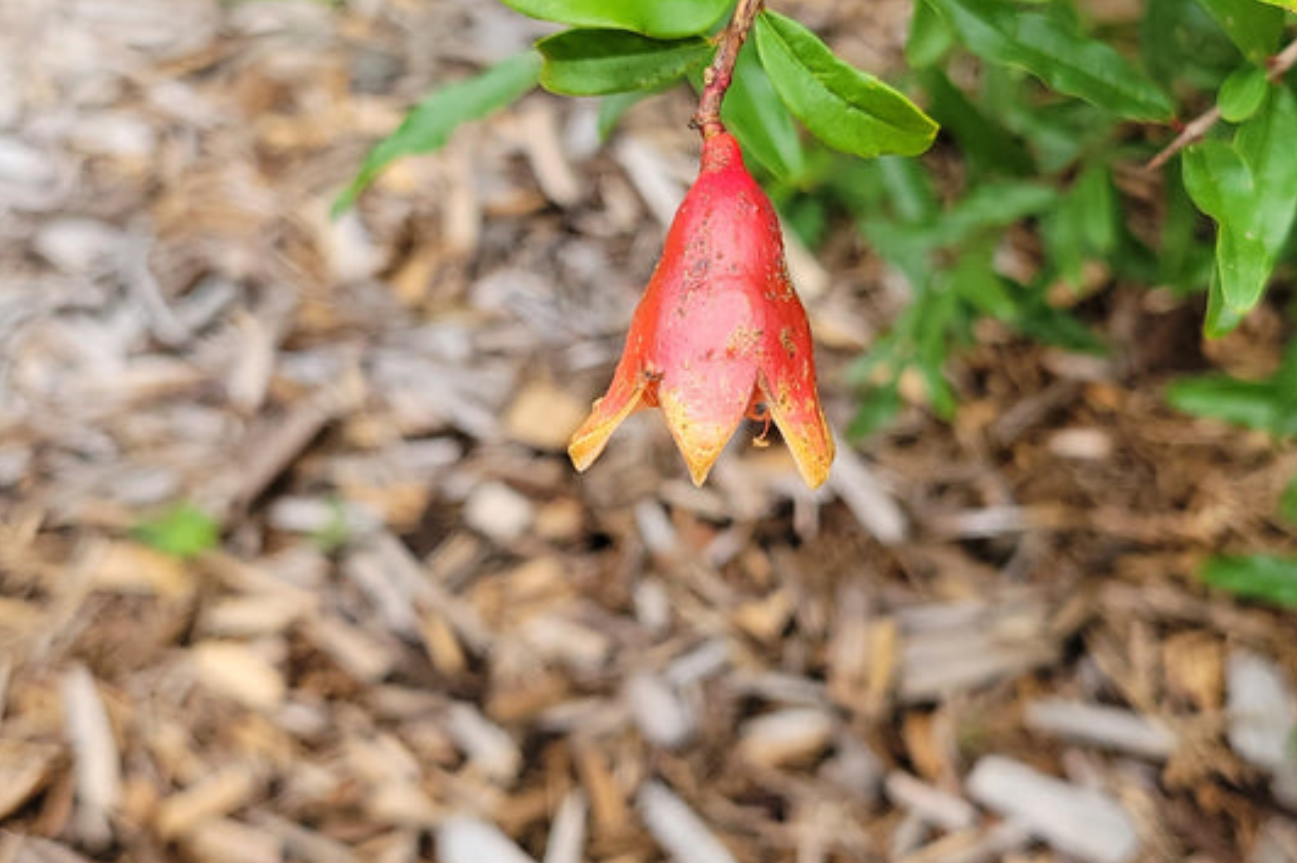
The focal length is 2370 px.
[INFO] depth at the red pomegranate flower seen at 717,330: 27.0 centimetres
[INFO] the point at 483,635–the red pomegranate flower seen at 717,330 distance: 21.3 centimetres
[INFO] range to the point at 754,313: 27.0 centimetres
[INFO] dist the point at 754,313 to the point at 832,605: 22.0 centimetres
